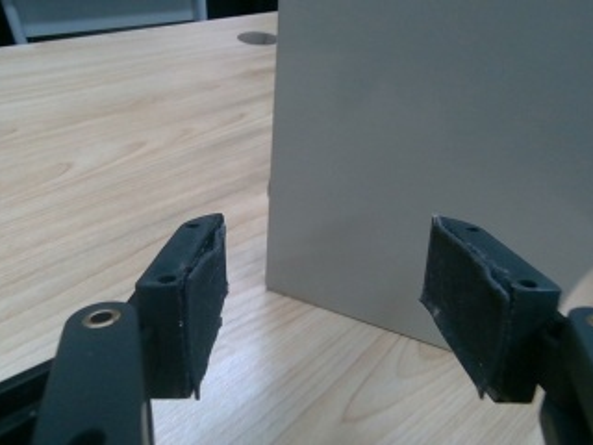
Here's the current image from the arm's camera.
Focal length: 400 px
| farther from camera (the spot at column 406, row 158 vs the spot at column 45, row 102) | the spot at column 45, row 102 |
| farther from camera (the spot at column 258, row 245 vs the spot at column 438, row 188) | the spot at column 258, row 245 |
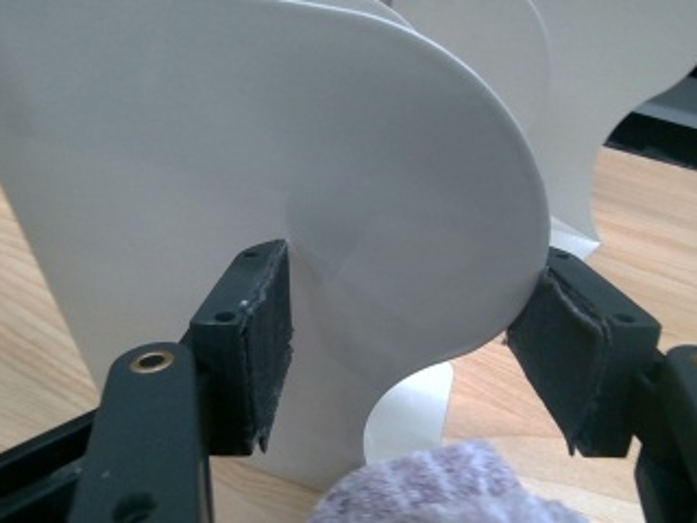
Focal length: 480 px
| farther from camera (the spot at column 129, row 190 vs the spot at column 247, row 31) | the spot at column 129, row 190 |
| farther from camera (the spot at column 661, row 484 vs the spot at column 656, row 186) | the spot at column 656, row 186 |
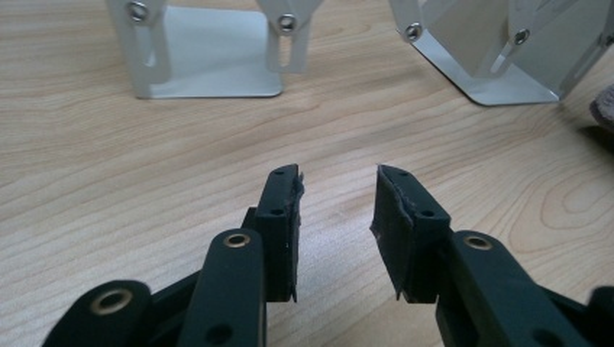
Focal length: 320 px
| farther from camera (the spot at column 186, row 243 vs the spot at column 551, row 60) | the spot at column 551, row 60 |
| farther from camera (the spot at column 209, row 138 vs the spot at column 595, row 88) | the spot at column 595, row 88 |
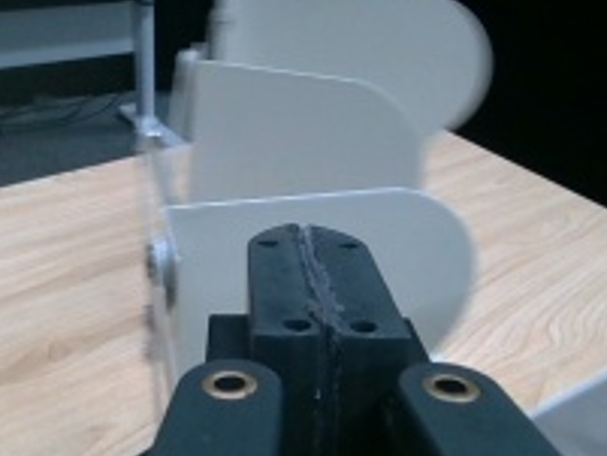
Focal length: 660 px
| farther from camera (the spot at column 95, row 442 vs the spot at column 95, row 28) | the spot at column 95, row 28 |
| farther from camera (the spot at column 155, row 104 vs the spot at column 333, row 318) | the spot at column 155, row 104 |
